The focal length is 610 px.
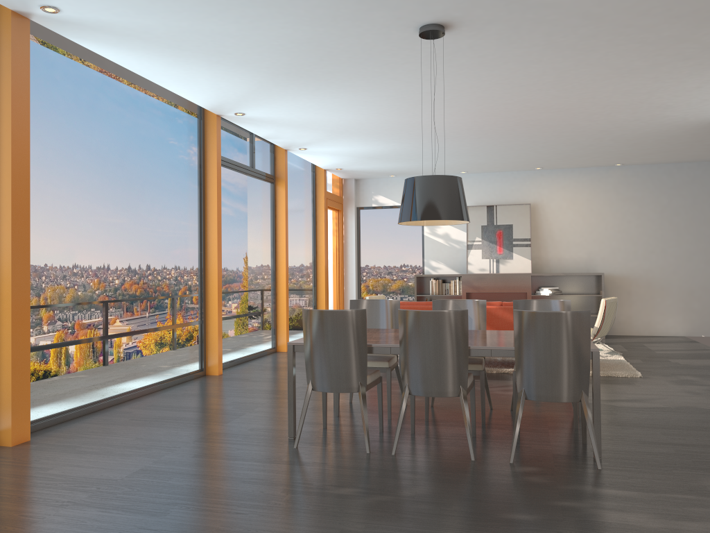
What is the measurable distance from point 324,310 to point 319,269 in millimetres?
7265

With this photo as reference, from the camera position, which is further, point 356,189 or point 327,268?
point 356,189

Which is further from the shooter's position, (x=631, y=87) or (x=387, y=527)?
(x=631, y=87)

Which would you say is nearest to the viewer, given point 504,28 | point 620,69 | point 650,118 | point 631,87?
point 504,28

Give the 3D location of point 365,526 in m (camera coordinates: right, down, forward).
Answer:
(0.05, 1.27, 2.96)

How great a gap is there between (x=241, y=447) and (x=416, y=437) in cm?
126

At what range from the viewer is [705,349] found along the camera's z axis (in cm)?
929

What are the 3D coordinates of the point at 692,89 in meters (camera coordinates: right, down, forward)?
(3.62, -1.84, 6.60)

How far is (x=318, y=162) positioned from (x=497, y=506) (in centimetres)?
828

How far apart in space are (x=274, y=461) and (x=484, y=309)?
2.33 m

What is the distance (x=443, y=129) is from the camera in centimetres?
835

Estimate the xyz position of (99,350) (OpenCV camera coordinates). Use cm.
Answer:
(-233, 82, 562)

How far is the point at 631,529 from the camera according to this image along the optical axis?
2.88 m

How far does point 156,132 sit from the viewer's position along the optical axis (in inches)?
258

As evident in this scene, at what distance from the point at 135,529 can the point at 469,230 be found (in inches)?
384

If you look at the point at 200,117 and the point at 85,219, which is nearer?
the point at 85,219

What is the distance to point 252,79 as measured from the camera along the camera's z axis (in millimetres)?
6111

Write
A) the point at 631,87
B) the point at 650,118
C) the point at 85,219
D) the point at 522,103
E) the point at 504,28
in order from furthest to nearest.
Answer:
the point at 650,118 → the point at 522,103 → the point at 631,87 → the point at 85,219 → the point at 504,28

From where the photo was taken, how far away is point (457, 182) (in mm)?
4691

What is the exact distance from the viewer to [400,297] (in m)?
12.6

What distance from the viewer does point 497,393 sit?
614 cm

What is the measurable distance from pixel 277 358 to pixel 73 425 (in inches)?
157

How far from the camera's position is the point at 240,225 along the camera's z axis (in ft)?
27.8
